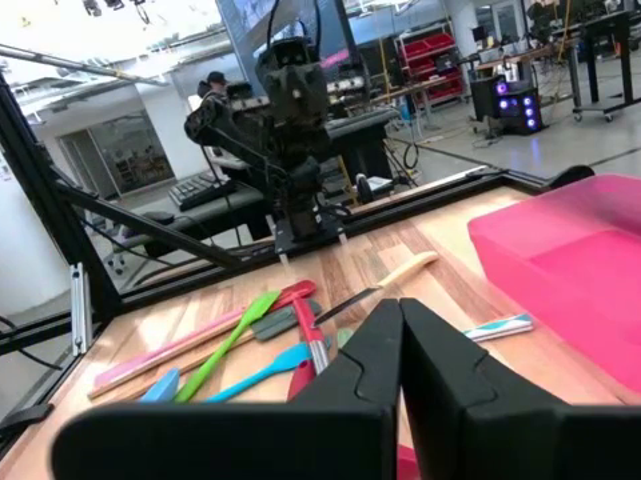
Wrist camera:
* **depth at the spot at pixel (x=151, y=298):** 0.77 metres
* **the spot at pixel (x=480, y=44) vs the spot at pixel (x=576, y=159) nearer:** the spot at pixel (x=576, y=159)
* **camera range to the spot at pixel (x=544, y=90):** 4.95 metres
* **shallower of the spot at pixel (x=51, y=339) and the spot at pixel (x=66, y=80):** the spot at pixel (x=51, y=339)
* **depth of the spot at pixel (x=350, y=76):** 0.57 metres
